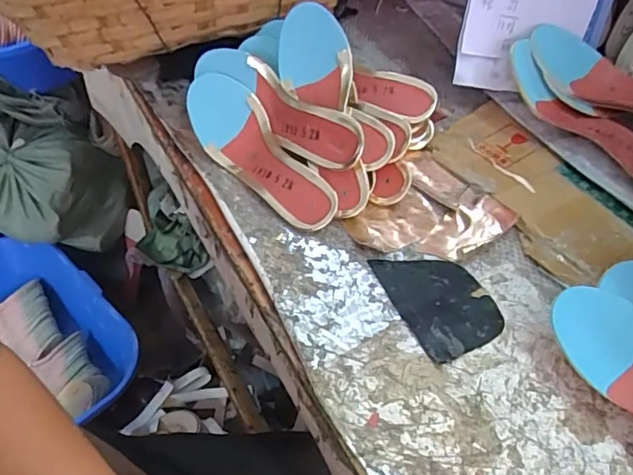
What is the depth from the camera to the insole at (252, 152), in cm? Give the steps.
Opposite edges: (194, 80), (318, 231)
Real size parallel to the image plane ≈ 18.9 cm
Size in pixels = sqrt((318 - 194)^2 + (231 - 80)^2) = 195 px
Focal length ≈ 530 px
Distance from the camera = focal length * real size / size in pixels = 530 * 18.9 / 195 = 51.4 cm
